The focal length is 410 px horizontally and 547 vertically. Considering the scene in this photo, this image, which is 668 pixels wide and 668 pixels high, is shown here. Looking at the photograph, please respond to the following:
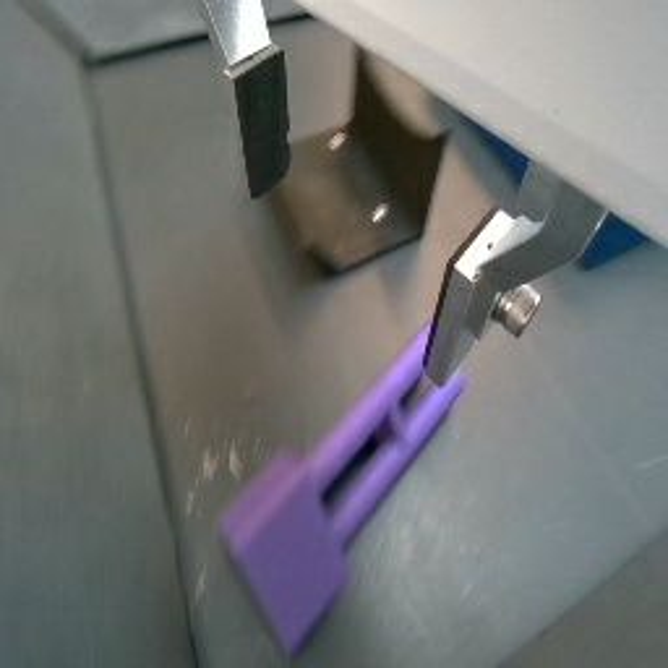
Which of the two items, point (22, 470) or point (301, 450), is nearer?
point (22, 470)

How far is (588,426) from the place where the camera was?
0.26m

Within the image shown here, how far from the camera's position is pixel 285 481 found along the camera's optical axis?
18.3 cm

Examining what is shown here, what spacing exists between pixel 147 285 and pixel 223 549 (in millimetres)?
156

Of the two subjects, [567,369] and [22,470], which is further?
[567,369]

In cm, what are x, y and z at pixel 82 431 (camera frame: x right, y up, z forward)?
(-12.5, -3.8, 20.6)

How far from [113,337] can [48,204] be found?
0.09m

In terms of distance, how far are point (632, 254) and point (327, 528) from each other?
0.31 metres

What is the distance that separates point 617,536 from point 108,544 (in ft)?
0.89

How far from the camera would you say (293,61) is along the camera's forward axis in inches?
17.22

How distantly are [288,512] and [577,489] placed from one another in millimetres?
180

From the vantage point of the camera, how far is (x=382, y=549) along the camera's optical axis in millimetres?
223

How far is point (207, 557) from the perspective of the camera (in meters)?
0.22

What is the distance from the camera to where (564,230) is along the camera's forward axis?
0.09 metres

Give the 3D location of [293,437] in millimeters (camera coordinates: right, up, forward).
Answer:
(-20, -48, 251)

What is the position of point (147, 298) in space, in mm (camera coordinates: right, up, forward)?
(-128, 19, 291)

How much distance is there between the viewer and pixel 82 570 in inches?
6.87

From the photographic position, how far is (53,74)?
365 millimetres

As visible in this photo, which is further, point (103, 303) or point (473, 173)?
point (473, 173)

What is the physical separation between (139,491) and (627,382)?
1.032 ft

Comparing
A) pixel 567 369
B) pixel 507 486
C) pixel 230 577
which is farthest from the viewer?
pixel 567 369

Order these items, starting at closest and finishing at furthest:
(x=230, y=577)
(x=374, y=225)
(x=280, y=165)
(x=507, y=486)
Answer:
(x=280, y=165)
(x=230, y=577)
(x=507, y=486)
(x=374, y=225)

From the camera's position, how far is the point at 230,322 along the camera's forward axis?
286 millimetres
